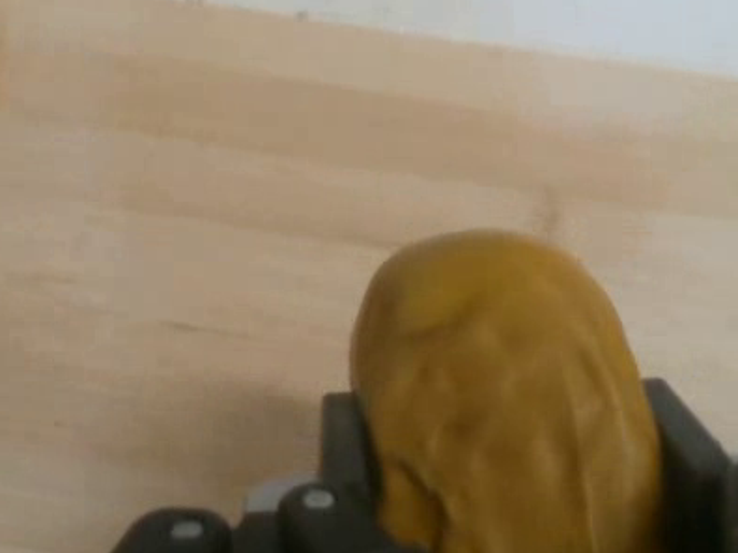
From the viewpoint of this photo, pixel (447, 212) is 33.5 centimeters away.
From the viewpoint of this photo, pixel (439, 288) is 17.3 centimeters away.
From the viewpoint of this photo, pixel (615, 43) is 36.6 centimeters away.
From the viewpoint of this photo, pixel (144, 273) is 32.2 centimeters away.
